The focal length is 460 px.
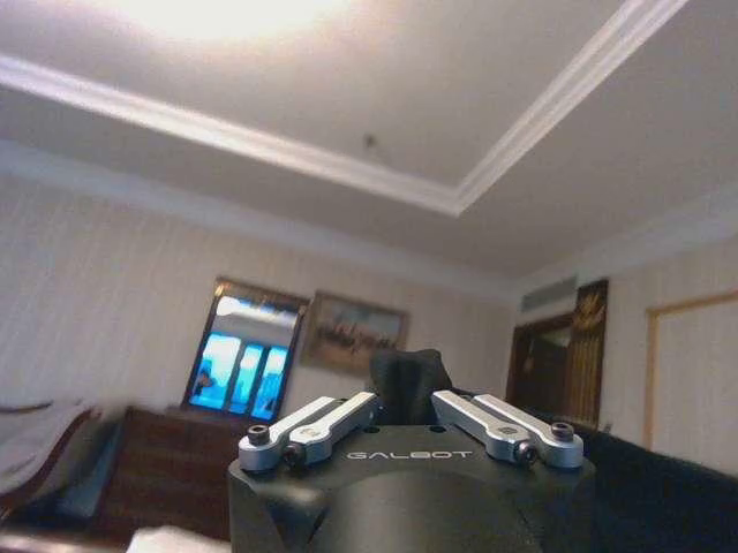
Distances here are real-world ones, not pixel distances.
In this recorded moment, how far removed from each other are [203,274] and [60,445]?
147.7 cm

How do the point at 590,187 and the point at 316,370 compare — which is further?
the point at 316,370

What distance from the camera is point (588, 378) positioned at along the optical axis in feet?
9.184

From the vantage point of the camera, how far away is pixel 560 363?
3447mm

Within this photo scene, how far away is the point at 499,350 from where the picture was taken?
390.0 centimetres

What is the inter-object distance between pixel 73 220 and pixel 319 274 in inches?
74.50

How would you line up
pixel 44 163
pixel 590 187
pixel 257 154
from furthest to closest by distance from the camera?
pixel 44 163 > pixel 257 154 > pixel 590 187

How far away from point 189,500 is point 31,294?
1.880 m

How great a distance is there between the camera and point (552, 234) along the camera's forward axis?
3012 millimetres

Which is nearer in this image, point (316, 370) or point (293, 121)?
point (293, 121)

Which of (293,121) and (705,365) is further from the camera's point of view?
(293,121)

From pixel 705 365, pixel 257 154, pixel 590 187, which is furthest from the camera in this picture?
pixel 257 154

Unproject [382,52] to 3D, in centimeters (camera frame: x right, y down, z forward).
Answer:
(5.1, -98.8, 194.2)

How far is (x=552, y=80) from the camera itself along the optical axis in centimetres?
190.4

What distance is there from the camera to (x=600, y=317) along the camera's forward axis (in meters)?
2.835

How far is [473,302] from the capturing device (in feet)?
12.951

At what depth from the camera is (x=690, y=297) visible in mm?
2252

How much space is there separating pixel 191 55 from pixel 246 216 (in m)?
1.587

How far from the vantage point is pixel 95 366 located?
10.494ft

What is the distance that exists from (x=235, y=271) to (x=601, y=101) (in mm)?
2726

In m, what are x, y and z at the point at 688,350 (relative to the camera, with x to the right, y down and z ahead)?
(1.543, 0.334, 2.181)

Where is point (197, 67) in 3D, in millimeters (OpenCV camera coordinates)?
(-869, -1082, 2272)

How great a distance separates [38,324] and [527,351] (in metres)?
3.718
